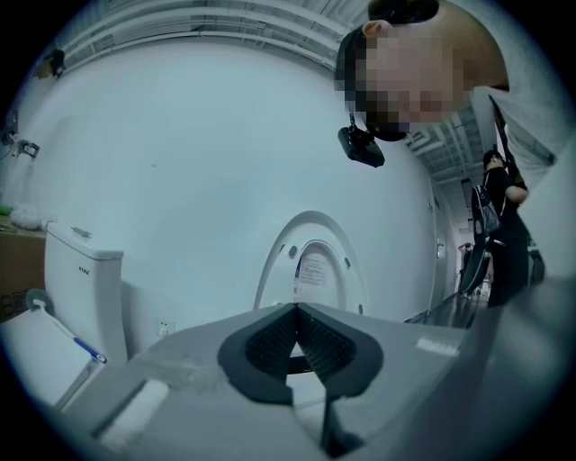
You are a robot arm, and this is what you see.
the raised lid at 310,262 distance from viewpoint - 48.5 centimeters
lens-to-point at 274,154 distance - 54.4 centimeters
depth reading for the point at 246,202 - 48.1 centimeters
farther item, the point at 255,215 vs the point at 375,178 - The point at 375,178
the point at 206,212 depth value - 42.7 centimeters
the point at 316,176 z-depth - 61.2 centimeters
